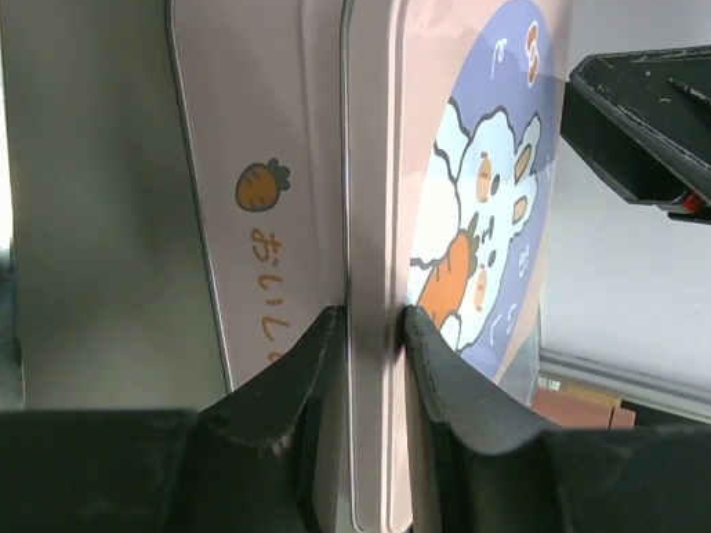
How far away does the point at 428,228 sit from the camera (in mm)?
141

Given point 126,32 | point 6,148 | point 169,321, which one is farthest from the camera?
point 169,321

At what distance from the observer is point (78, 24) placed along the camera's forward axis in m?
0.115

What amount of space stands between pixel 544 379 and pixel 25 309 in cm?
75.0

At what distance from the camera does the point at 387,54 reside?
10.6 centimetres

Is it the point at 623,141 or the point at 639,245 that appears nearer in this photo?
the point at 623,141

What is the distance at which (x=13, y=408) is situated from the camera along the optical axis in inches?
4.54

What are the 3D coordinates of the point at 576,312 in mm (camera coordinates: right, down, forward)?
(280, 58, 676)

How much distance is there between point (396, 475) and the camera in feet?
0.516

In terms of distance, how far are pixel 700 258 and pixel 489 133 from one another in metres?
0.472

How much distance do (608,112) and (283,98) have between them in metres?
0.148

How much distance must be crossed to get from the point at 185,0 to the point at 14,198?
6.1 cm

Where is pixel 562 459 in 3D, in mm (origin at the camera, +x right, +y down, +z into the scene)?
(12, 12, 32)

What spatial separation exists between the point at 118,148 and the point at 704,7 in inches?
16.03

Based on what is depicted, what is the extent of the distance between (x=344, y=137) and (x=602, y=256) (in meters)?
0.542

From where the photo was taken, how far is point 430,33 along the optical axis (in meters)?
0.117

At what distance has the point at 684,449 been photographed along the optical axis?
0.032 m

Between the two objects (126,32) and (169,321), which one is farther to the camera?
(169,321)

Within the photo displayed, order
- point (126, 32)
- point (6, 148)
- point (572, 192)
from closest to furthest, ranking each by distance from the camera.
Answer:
point (6, 148)
point (126, 32)
point (572, 192)

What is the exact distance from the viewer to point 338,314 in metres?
0.134

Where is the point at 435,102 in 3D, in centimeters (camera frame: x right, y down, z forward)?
(1.9, -3.9, 12.7)

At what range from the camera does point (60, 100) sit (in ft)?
0.379

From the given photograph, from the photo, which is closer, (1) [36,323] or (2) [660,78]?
(1) [36,323]
